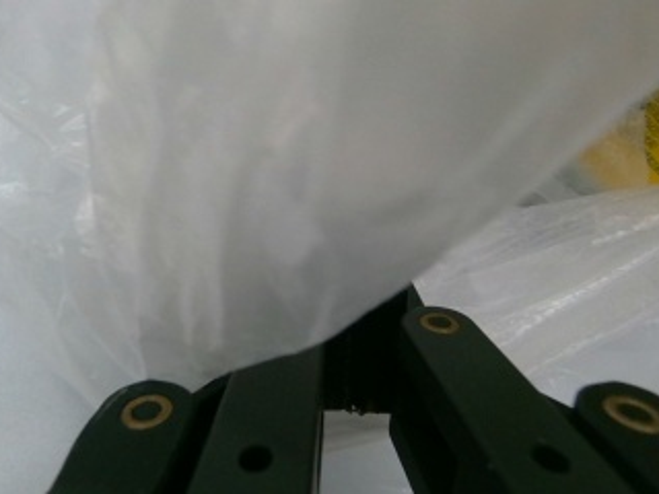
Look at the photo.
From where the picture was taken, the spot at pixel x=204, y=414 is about 62 millimeters away.
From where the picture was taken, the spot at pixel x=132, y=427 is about 54 millimeters away.
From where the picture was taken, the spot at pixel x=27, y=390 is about 84 millimeters away.
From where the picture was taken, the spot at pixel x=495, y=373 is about 63 millimeters away.
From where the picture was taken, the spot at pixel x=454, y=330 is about 74 millimeters away.
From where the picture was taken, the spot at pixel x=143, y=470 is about 47 millimeters away.
